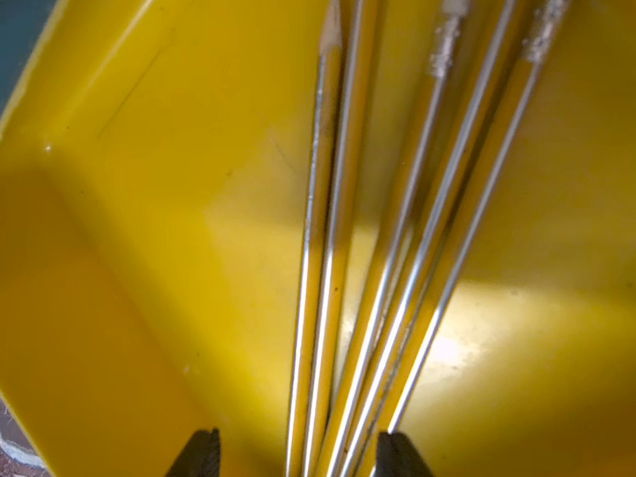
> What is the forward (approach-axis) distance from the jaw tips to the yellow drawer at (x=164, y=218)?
79 mm
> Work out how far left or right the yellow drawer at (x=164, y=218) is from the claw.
51 mm to the left
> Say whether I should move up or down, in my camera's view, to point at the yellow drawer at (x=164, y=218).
Up
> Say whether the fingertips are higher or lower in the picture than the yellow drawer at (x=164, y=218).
Lower
